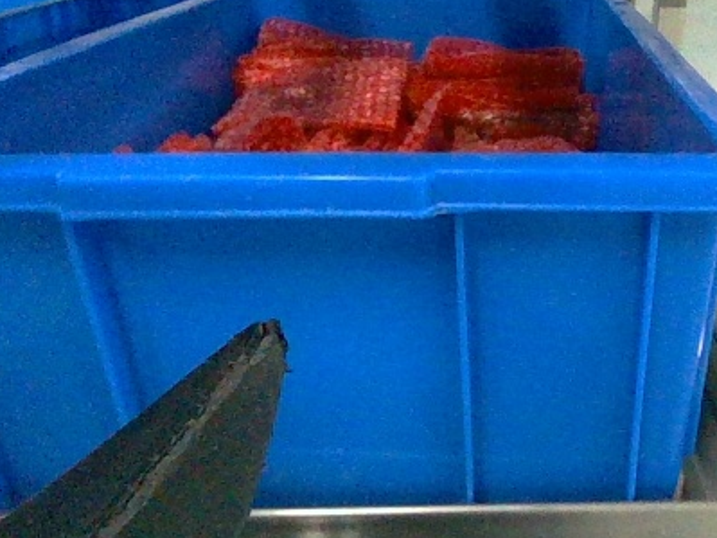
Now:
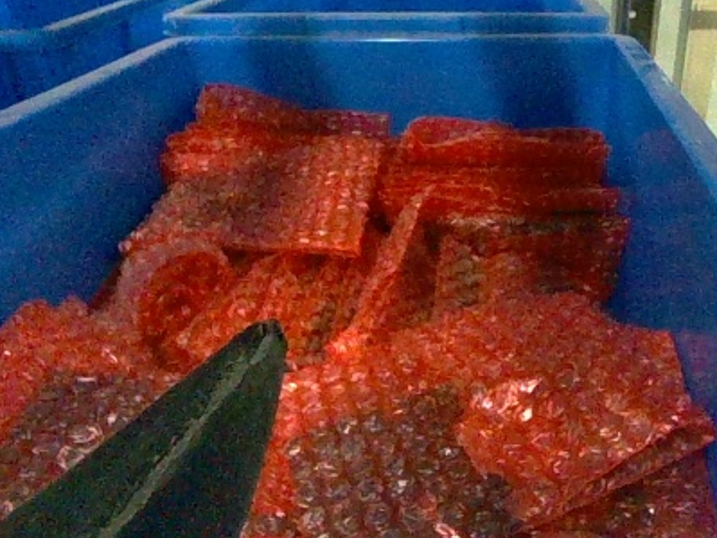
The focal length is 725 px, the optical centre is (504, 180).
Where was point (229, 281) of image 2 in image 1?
[302, 142]
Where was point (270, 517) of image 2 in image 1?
hidden
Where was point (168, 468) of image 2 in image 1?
on the gripper
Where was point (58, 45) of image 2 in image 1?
out of view
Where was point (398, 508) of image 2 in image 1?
hidden
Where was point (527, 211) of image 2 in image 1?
[521, 107]
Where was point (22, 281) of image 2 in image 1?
[152, 139]
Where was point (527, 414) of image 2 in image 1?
hidden
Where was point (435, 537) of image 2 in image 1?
hidden
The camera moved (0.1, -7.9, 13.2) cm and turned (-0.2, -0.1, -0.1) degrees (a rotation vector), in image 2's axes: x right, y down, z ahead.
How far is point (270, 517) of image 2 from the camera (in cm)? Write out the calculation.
Match in image 1: hidden, so can't triangulate
Depth ≈ 22.7 cm
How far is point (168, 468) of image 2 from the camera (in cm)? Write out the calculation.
Match in image 1: it moves with the camera, so can't triangulate
Depth ≈ 7.1 cm
